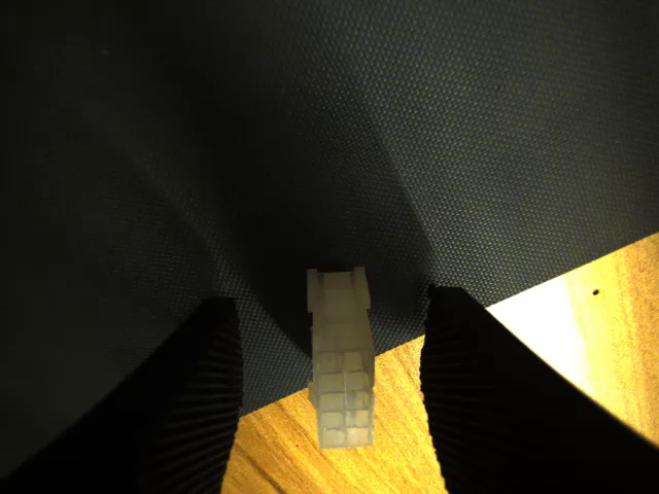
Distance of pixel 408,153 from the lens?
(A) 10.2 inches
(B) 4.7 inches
B
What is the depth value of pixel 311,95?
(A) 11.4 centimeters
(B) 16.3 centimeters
A
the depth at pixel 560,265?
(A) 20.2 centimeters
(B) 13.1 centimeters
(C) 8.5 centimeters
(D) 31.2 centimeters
B
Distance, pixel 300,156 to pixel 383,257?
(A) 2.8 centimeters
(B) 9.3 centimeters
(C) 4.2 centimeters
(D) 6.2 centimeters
A
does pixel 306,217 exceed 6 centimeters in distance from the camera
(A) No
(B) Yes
B
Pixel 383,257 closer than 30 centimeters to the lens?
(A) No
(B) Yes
B
